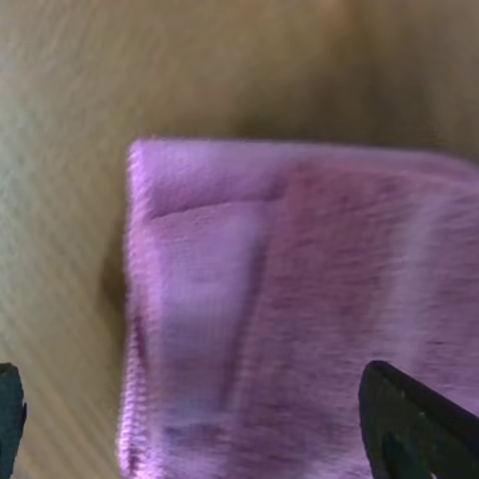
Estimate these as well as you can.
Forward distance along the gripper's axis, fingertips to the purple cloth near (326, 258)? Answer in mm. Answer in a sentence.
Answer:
Depth-wise, along the approach, the purple cloth near (326, 258) lies in front of the fingers by 43 mm.
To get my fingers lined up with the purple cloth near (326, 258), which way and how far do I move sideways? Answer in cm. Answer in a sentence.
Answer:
The sideways correction needed to align the end effector with the purple cloth near (326, 258) is 4.2 cm right.
